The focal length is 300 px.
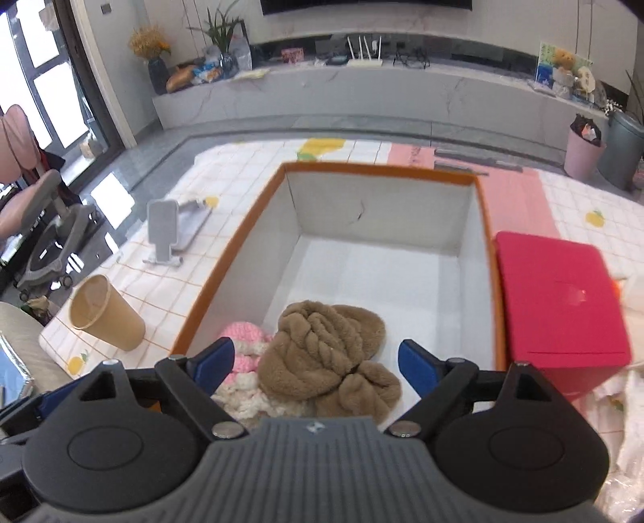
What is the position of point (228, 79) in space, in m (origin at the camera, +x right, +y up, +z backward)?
(-0.546, 1.168, -1.522)

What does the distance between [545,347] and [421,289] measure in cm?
17.5

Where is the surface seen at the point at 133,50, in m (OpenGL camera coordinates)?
(-1.285, 1.541, -1.381)

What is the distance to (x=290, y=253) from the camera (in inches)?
14.36

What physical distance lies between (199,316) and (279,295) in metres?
0.134

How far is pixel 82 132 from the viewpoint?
208.2 cm

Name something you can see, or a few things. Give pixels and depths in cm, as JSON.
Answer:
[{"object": "orange-rimmed white box", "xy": [472, 180], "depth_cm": 26.1}, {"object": "grey phone stand", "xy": [162, 231], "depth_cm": 38.0}, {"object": "long TV cabinet", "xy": [362, 93], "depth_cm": 138.8}, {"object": "red box", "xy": [559, 297], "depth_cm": 16.2}, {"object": "brown paper cup", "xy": [105, 314], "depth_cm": 25.0}]

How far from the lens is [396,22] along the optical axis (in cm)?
117.9

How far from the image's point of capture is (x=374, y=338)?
0.886ft

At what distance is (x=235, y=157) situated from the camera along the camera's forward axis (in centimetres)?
55.3

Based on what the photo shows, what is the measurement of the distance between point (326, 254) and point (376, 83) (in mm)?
1375

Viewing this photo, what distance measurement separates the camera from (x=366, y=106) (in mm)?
1441

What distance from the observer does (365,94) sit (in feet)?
4.555

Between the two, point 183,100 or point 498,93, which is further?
point 183,100

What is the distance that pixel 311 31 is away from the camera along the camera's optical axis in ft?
4.468

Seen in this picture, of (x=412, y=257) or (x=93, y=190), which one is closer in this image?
(x=412, y=257)

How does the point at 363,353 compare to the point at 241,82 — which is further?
the point at 241,82

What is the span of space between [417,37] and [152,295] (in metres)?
1.746
